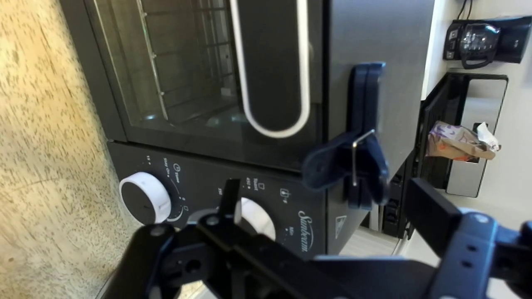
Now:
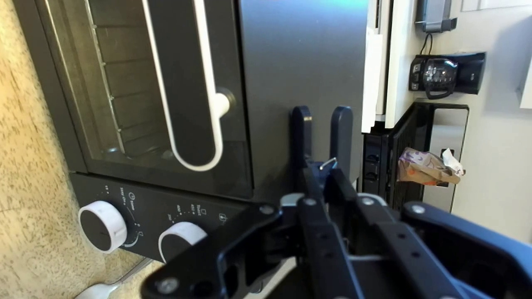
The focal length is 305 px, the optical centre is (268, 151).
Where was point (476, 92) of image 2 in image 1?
[518, 61]
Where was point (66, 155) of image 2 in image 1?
[103, 123]
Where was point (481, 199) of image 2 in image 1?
[513, 176]
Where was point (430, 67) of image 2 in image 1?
[469, 33]
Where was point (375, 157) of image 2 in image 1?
hidden
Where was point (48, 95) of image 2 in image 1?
[82, 56]
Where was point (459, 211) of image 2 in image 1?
[489, 188]
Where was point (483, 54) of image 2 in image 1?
[530, 18]
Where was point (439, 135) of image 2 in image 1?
[473, 108]
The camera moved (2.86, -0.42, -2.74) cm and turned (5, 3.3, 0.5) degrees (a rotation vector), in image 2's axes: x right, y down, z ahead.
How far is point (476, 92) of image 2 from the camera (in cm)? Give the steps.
Same point in image 1: (518, 61)
Lens distortion: small
With the camera's turn undone = (518, 61) rotated by (-5, -3.3, -0.5) degrees = (485, 91)
Disparity in x = 485 - 476 = 9 px, too small to triangulate
Depth ≈ 168.8 cm
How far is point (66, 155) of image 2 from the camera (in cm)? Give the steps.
Same point in image 1: (103, 123)
Lens distortion: small
With the camera's turn undone = (103, 123) rotated by (-5, -3.3, -0.5) degrees = (80, 151)
Disparity in x = 80 - 66 = 14 px
Pixels from centre = 80 - 268 = -188 px
Depth = (focal length × move right - pixels from centre × move ahead) / disparity = (305 × 2.86 - (-188) × (-2.74)) / 14 = (872.3 - 515.12) / 14 = 357.18 / 14 = 25.5 cm
